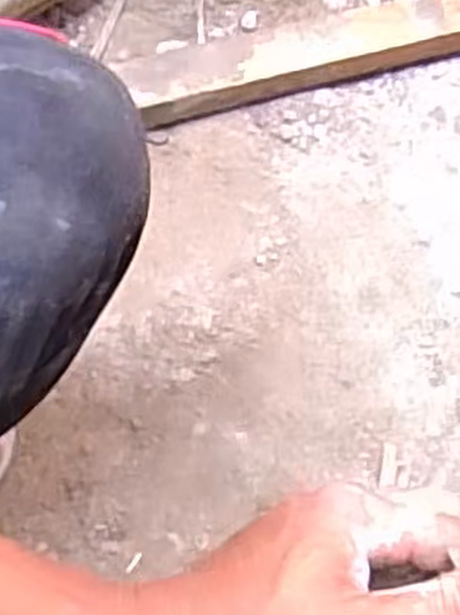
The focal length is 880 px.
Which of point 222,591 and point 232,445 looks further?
point 232,445

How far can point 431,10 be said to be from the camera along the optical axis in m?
0.71

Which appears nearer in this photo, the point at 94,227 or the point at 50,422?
the point at 94,227

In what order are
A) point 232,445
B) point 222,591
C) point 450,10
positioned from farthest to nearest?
point 450,10, point 232,445, point 222,591

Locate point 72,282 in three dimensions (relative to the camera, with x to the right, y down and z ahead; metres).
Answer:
(-0.056, -0.009, 0.316)

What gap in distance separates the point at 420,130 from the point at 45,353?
0.45 m

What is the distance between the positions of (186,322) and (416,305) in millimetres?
168

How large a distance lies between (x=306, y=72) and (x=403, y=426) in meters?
0.28

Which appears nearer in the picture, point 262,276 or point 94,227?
point 94,227

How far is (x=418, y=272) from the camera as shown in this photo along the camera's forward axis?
0.65 meters

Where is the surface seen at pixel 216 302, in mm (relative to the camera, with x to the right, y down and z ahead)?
(-10, -4, 649)

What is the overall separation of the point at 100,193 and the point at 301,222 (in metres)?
0.38

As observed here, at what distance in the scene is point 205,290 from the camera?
652 mm

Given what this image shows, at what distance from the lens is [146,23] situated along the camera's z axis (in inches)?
29.34

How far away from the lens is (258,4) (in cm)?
75.0

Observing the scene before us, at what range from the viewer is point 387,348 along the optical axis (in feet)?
2.08

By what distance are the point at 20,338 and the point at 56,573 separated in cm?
8.0

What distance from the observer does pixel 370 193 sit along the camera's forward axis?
0.68 meters

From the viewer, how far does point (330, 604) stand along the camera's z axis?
0.926 ft

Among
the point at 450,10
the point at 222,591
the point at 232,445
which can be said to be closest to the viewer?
the point at 222,591

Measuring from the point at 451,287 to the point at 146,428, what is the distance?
0.792 feet

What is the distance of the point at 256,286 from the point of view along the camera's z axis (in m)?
0.65

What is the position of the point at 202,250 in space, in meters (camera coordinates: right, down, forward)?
(-0.020, -0.044, 0.663)
